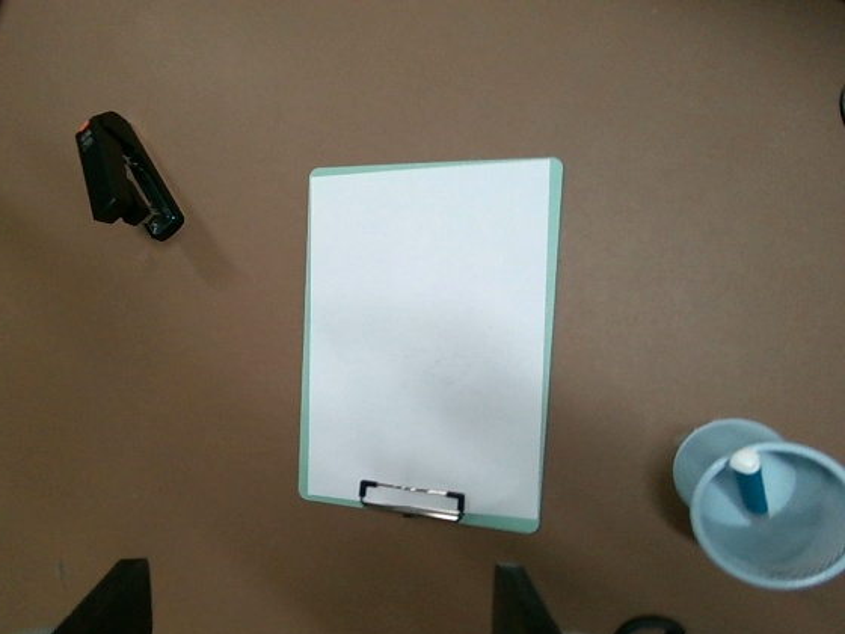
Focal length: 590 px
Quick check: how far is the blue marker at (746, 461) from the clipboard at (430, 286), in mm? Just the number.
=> 268
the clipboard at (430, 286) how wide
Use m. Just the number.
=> 0.220
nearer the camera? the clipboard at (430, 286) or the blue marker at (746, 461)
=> blue marker
